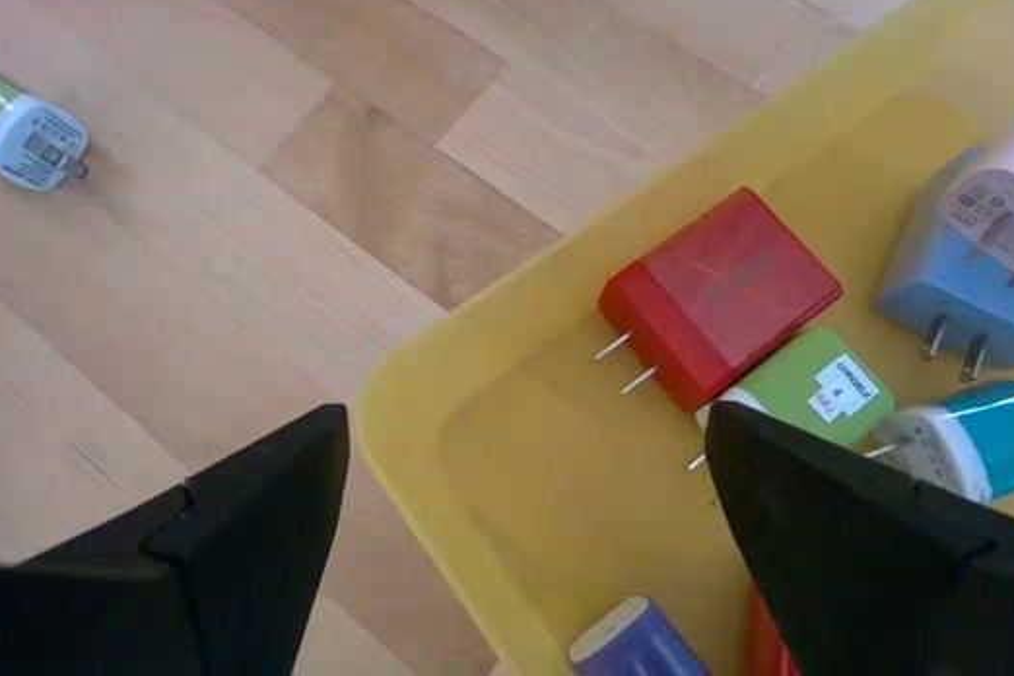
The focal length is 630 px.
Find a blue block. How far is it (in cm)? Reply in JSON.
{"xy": [943, 280], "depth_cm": 18.0}
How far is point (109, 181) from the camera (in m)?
0.23
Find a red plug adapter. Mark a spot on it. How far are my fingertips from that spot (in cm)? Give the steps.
Where the fingertips would meet: pixel (541, 433), depth: about 10.9 cm
Red plug adapter: pixel (706, 305), depth: about 18.3 cm
Forward = object depth - fingertip depth = 18.3 - 10.9 = 7.4 cm
Right of the fingertips: about 5.5 cm
Down from the fingertips: about -2.5 cm
Distance = sqrt(forward^2 + right^2 + down^2) = sqrt(7.4^2 + 5.5^2 + (-2.5)^2) = 9.6 cm
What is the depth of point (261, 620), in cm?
7.4
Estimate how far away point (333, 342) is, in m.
0.21
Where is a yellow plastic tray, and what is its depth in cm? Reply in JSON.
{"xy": [560, 513], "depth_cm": 19.6}
